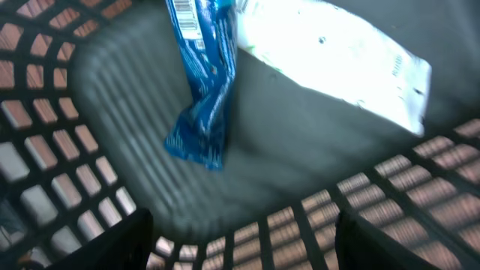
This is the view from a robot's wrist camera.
Query: What's the straight-line gap from fingertip to the white barcode label at pixel 187,25? Report lengths in centimeters. Digits only.
Result: 13.2
Query: sideways and vertical correction to aim the gripper at the blue bar wrapper? Report lengths in centimeters.
Result: 2.3 left; 7.1 up
Query: remaining fingertip advance to the blue bar wrapper? Report lengths in centimeters. Digits only.
Result: 10.4
